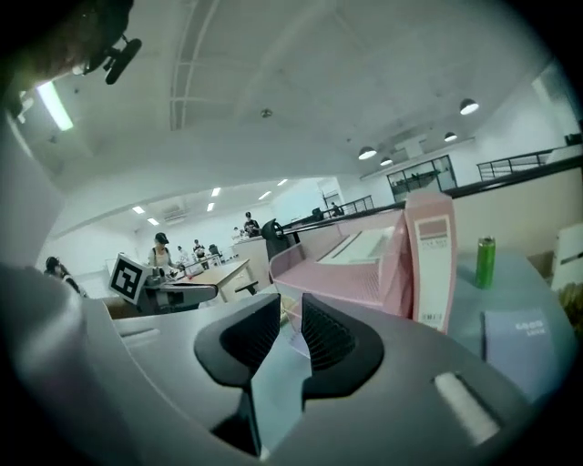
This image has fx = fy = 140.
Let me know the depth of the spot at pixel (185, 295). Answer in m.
Roughly 0.184 m.

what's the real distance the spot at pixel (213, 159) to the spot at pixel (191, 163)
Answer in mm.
That's roughly 413 mm.

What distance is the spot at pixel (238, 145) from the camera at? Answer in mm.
Estimated at 2532 mm.

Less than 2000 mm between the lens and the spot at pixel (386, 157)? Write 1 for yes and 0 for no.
0

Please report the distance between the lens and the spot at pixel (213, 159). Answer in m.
Depth: 2.231 m.

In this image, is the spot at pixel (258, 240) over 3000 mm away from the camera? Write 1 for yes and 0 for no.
0

